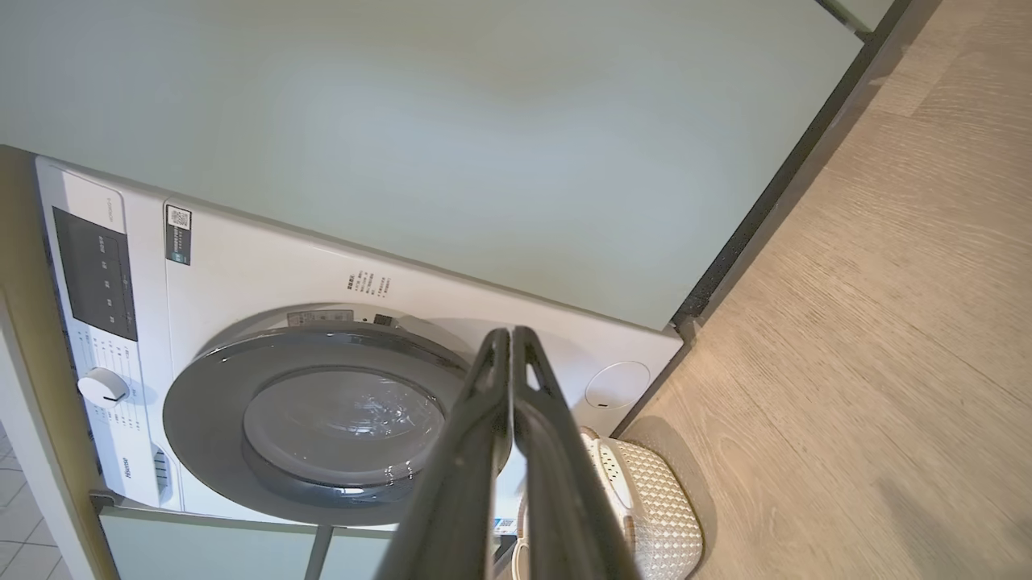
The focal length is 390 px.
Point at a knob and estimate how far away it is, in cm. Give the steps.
Location: (101, 386)
Edge pixels: (87, 372), (117, 402)
Apparent size = √((117 - 87)² + (402 - 372)²) = 42 px
Real size ≈ 5.2 cm
Depth = focal length × real size / apparent size = 390 × 5.2 / 42 = 48.3 cm
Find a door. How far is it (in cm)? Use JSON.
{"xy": [210, 402], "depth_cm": 49.7}
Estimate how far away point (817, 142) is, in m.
0.485
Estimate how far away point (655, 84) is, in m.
0.395
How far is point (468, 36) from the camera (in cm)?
34.8
